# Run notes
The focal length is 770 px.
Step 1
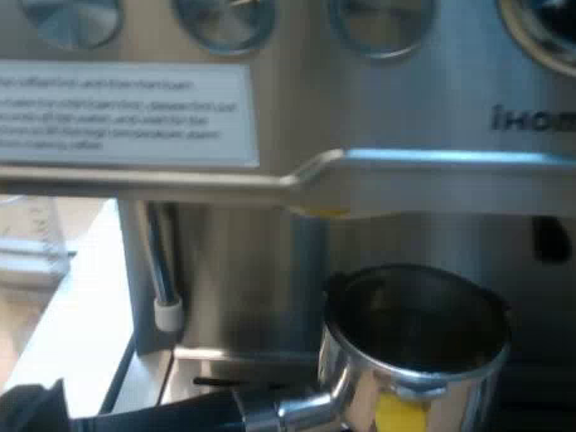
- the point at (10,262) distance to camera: 40.8 centimetres.
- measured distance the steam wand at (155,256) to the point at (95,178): 15.7 centimetres.
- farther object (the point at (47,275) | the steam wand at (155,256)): The point at (47,275).
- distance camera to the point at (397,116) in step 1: 16.1 centimetres.
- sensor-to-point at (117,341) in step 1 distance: 38.9 centimetres.
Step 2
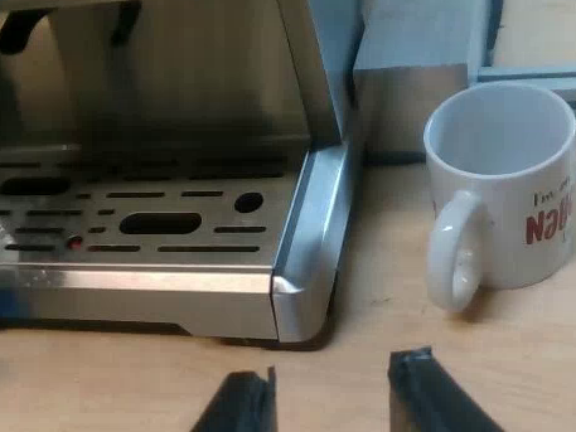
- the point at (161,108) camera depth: 52.8 centimetres.
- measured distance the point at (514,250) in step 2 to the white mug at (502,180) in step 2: 5.7 centimetres.
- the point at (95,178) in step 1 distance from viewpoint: 18.0 centimetres.
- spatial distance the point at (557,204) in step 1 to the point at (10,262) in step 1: 31.5 centimetres.
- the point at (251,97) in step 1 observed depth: 16.2 centimetres.
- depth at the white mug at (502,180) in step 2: 39.7 centimetres.
